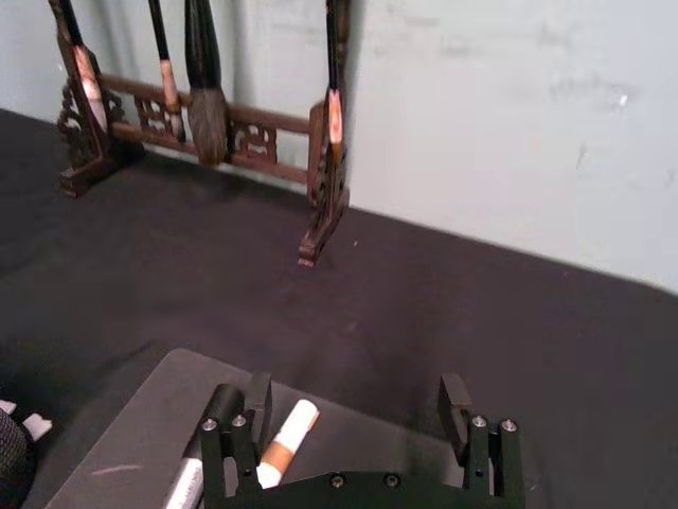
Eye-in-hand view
**Question:** Find the depth of the spot at <552, 180>. Give it in m.
**Answer:** 0.334

**Question:** At what distance from the camera does the spot at <17, 475> appear in m?
**Answer:** 0.209

**Question:** Need the closer of the spot at <475, 350> and the spot at <54, 422> to the camera.
**Answer:** spot at <54, 422>

